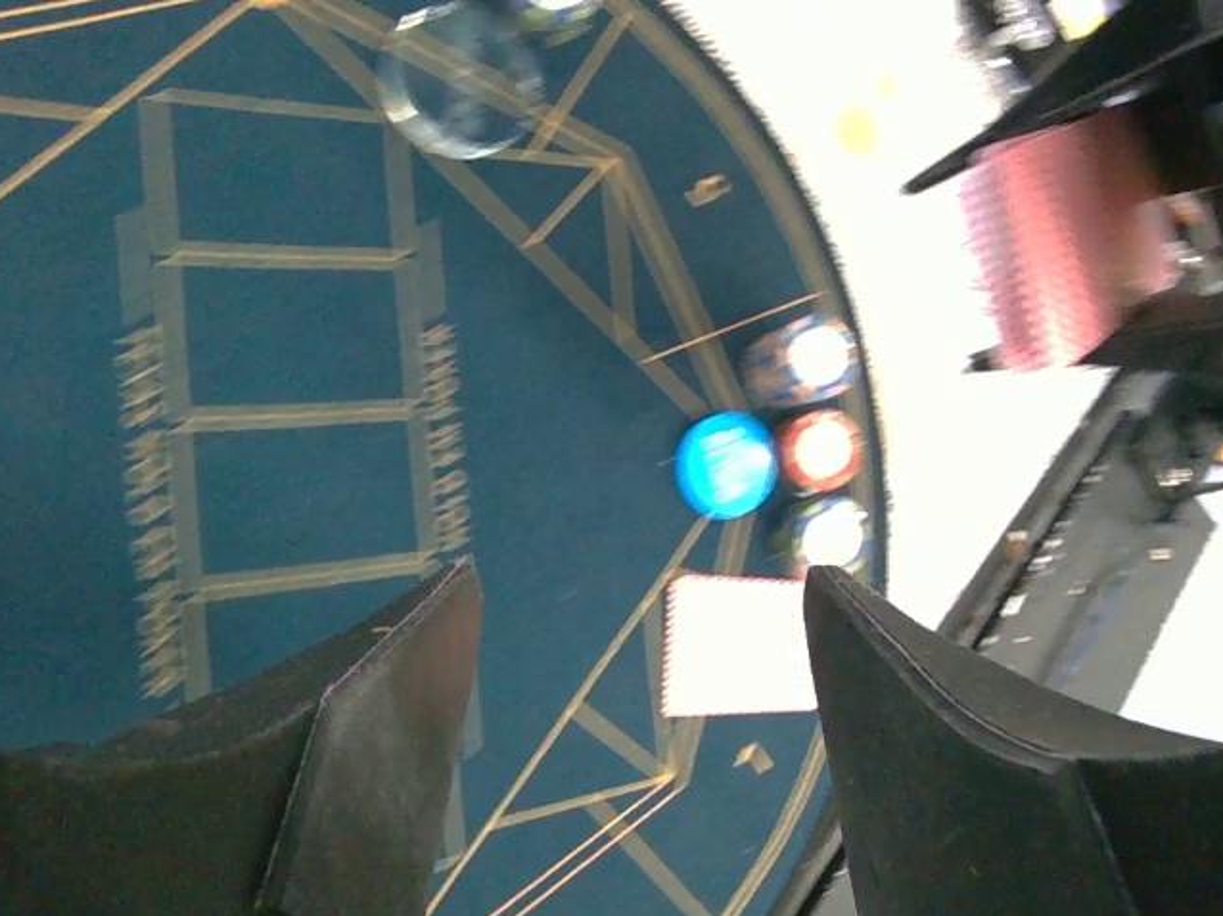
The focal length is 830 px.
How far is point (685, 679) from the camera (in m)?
0.388
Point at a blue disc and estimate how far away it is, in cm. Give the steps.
Position in the image: (723, 455)
Opposite edges: (715, 414), (735, 517)
Size in the image = √((735 − 715)² + (517 − 414)²) = 105 px
Physical size ≈ 5.1 cm
Distance = focal length × physical size ÷ size in the image = 830 × 5.1 ÷ 105 = 40.3 cm
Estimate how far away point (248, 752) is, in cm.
6.5
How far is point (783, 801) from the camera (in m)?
0.407
